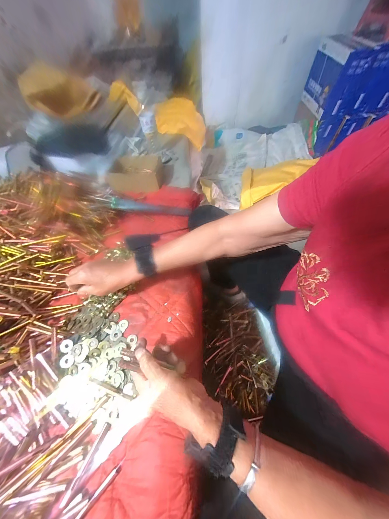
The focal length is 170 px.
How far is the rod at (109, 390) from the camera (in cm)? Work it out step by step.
Edges: (89, 379), (132, 399)
Actual size ≈ 8.2 cm
Size in pixels = √((132 − 89)² + (399 − 379)²) = 47 px
Distance = focal length × actual size ÷ size in pixels = 170 × 8.2 ÷ 47 = 29.7 cm
